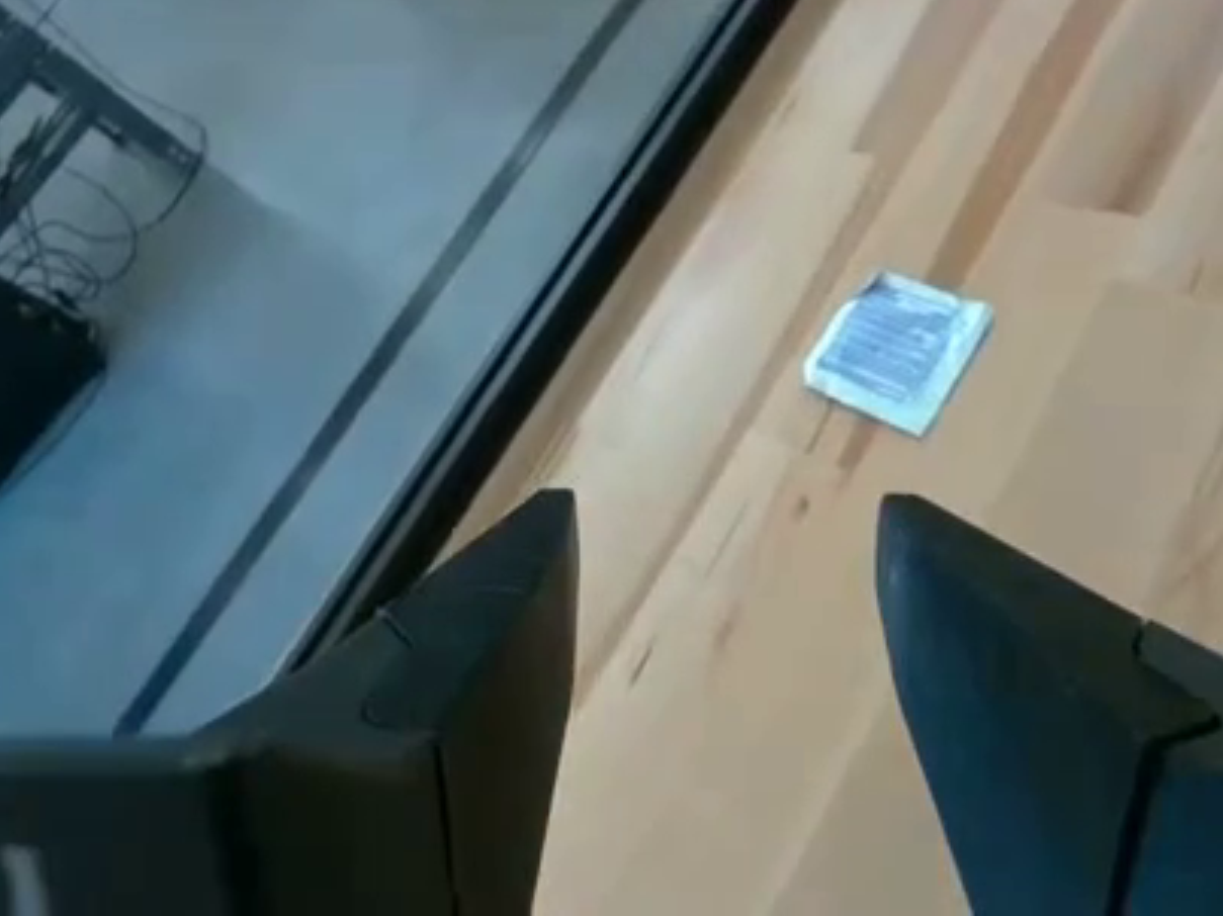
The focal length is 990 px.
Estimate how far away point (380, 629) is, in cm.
7.2
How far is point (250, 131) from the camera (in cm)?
281.2
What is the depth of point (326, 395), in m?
2.018
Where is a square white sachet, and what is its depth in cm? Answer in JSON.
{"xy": [905, 335], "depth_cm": 32.8}
